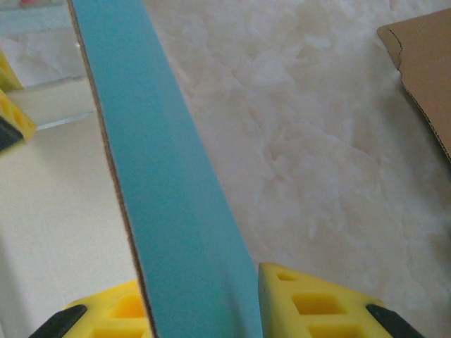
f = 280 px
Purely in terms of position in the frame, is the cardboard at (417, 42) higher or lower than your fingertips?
higher

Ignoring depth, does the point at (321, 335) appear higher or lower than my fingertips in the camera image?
lower

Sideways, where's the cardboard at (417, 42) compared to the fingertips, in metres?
right by 0.194

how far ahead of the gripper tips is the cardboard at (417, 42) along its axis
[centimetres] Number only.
23.6

